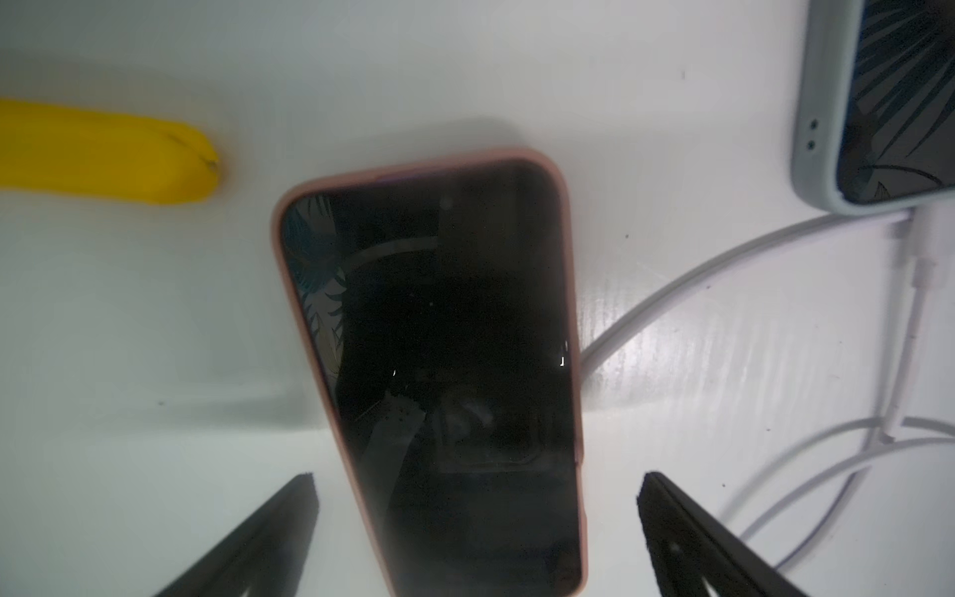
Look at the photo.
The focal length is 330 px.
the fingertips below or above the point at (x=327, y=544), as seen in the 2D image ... above
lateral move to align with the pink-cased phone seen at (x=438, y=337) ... 1.1cm to the left
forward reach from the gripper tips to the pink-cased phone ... 1.7cm
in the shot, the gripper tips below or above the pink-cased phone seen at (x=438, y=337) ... below
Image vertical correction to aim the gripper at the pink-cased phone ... up
